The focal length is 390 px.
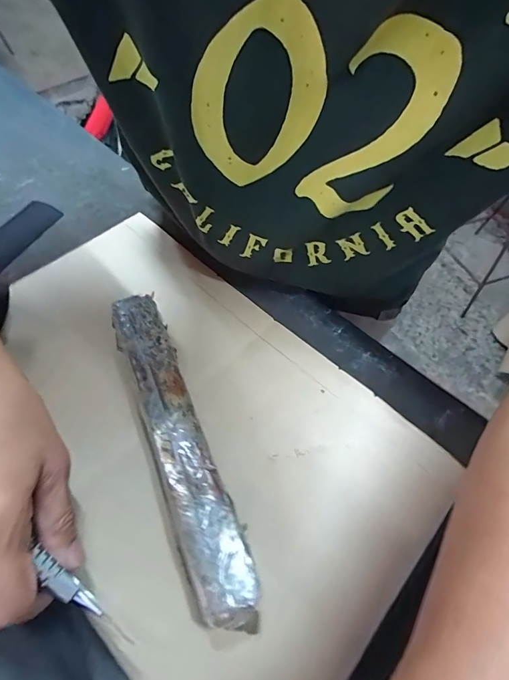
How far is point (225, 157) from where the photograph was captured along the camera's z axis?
27.2 centimetres

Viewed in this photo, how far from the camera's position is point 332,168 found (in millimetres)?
259

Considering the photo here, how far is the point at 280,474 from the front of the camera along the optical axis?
313 mm

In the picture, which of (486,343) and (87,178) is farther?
(486,343)

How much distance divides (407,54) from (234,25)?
0.297 feet

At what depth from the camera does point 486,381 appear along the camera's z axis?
139.6 cm

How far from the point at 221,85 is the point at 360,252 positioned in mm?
167

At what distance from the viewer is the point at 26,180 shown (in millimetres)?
465

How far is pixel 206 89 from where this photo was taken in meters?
0.230

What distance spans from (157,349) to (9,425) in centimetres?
13.6

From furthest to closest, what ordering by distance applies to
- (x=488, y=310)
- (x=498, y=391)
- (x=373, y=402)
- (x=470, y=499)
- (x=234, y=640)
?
(x=488, y=310) > (x=498, y=391) > (x=373, y=402) > (x=234, y=640) > (x=470, y=499)

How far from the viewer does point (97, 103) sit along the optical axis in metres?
1.785

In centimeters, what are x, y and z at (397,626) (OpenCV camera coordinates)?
(9.5, 19.0, 25.9)

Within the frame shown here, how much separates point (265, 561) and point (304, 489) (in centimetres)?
6.0

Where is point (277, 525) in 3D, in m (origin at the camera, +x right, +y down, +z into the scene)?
(0.018, 0.142, 0.295)

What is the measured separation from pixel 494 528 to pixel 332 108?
24.0cm

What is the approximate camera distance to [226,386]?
348 mm

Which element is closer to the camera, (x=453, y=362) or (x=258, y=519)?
(x=258, y=519)

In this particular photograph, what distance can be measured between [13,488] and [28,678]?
0.449 ft

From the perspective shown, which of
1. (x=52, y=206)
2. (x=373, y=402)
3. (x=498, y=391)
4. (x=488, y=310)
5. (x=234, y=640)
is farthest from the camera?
(x=488, y=310)

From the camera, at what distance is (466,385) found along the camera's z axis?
1.391 m

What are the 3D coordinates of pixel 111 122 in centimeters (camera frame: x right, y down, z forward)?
(-68.1, -103.7, 182.8)
